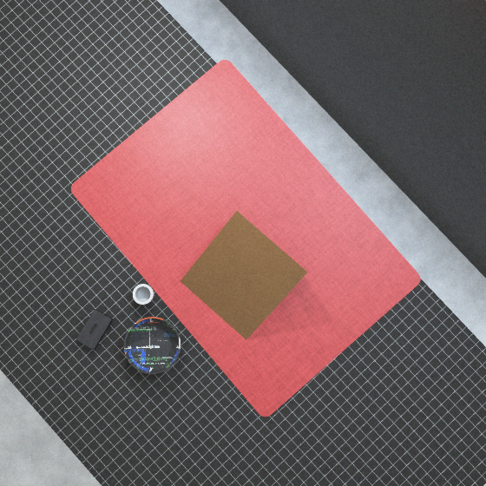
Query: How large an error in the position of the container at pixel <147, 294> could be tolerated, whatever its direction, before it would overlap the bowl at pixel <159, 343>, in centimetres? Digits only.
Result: 2.4
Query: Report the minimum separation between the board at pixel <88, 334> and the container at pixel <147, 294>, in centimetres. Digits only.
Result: 5.3
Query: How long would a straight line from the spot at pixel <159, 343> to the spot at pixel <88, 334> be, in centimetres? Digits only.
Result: 12.5
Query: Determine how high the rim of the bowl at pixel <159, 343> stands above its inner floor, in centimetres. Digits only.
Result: 2.9
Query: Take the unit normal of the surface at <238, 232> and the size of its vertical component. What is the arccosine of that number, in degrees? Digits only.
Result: 27
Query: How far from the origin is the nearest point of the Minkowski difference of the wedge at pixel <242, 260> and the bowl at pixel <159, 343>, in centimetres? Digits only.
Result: 6.9
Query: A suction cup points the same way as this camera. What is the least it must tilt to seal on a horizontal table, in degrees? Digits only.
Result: 6
